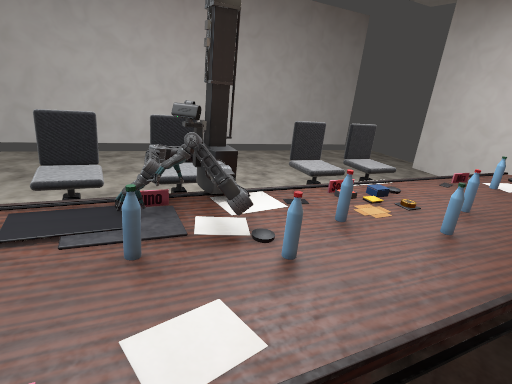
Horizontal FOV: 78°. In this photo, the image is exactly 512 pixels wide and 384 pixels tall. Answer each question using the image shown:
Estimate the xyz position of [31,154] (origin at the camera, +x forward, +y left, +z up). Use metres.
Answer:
(4.977, 3.514, 0.587)

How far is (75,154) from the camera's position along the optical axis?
291.0 centimetres

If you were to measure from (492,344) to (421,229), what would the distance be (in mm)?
992

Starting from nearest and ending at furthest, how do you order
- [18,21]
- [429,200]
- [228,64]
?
[228,64] → [429,200] → [18,21]

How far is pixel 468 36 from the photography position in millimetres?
5708

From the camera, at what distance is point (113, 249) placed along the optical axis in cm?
126.2

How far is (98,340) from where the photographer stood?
83.8 cm

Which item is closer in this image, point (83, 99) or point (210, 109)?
point (210, 109)

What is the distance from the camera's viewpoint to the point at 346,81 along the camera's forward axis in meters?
8.255

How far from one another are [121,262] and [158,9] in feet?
19.814

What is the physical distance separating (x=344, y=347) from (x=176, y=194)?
1268mm

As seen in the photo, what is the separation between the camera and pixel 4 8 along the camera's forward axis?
4.926m

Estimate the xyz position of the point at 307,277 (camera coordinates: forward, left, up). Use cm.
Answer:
(121.3, -19.6, -32.6)

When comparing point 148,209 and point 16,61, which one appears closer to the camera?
point 148,209

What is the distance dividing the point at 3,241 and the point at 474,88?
690.5 centimetres

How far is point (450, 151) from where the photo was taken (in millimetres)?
6123

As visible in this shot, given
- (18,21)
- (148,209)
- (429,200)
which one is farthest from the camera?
(18,21)

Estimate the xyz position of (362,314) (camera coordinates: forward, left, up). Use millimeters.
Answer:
(1042, -349, -401)

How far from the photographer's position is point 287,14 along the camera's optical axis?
22.827 feet

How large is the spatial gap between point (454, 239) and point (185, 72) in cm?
597.1

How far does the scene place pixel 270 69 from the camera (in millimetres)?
7212

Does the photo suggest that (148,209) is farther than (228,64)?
No

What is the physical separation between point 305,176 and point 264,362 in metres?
4.668
